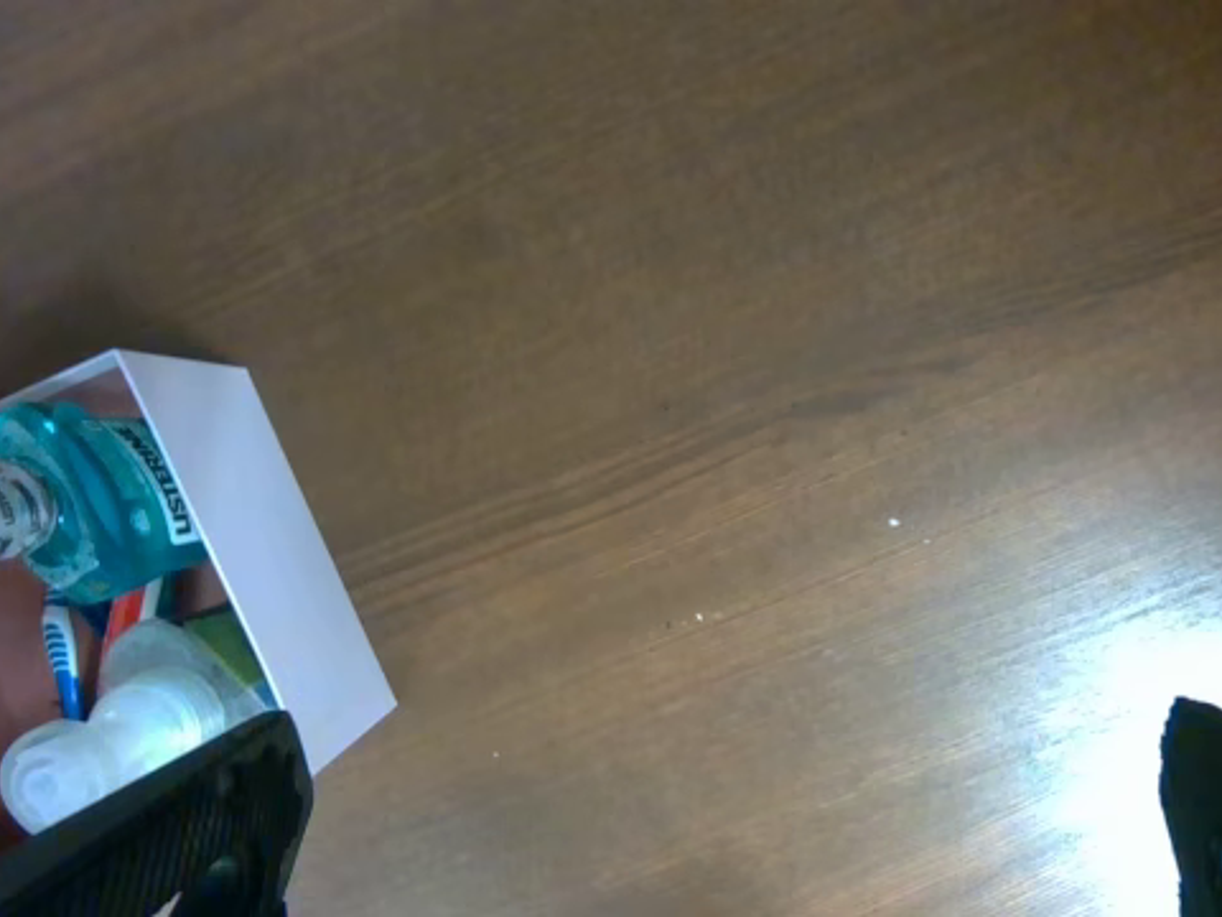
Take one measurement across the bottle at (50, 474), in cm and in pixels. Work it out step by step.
Actual size: about 6.5 cm
Opposite edges: (50, 406), (50, 584)
Size in the image = 584 - 406 = 178 px
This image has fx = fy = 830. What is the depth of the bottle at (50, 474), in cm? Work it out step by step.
Depth = focal length * actual size / size in the image = 830 * 6.5 / 178 = 30.3 cm
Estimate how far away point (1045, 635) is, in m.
0.42
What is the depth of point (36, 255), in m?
0.42
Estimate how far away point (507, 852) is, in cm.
42.6
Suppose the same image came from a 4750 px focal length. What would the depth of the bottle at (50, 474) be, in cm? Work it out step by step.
Depth = focal length * actual size / size in the image = 4750 * 6.5 / 178 = 173.5 cm
